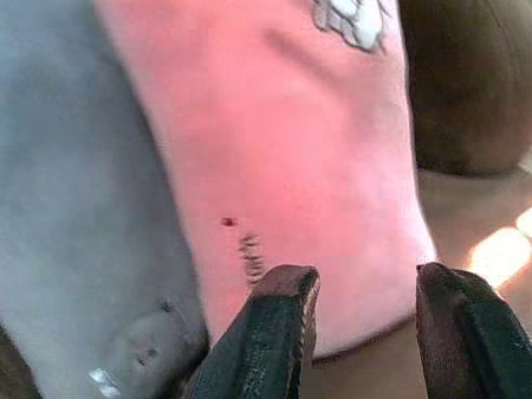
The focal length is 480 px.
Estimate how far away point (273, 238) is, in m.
0.386
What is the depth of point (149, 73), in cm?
36.2
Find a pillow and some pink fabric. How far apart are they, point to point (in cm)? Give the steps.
Pillow: pixel (59, 218), depth ≈ 36.8 cm
Pink fabric: pixel (265, 58), depth ≈ 35.6 cm
Difference in the image plane ≈ 19.9 cm
Depth difference = 36.8 - 35.6 = 1.2 cm
Distance = sqrt(difference in the image plane^2 + depth difference^2) = sqrt(19.9^2 + 1.2^2) = 19.9 cm
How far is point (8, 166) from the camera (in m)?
0.346
